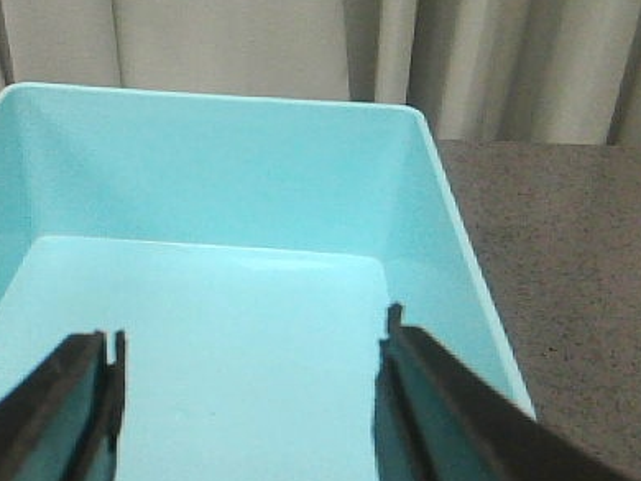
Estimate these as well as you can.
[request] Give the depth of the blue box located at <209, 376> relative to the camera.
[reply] 40.2 cm, roughly.
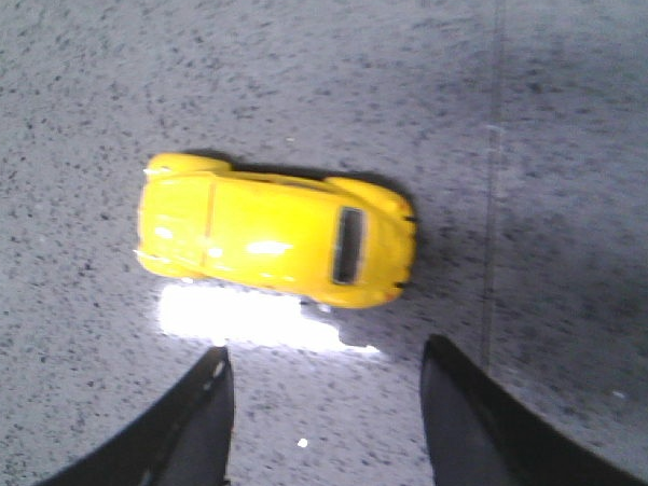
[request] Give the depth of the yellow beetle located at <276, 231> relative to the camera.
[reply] 18.0 cm, roughly.
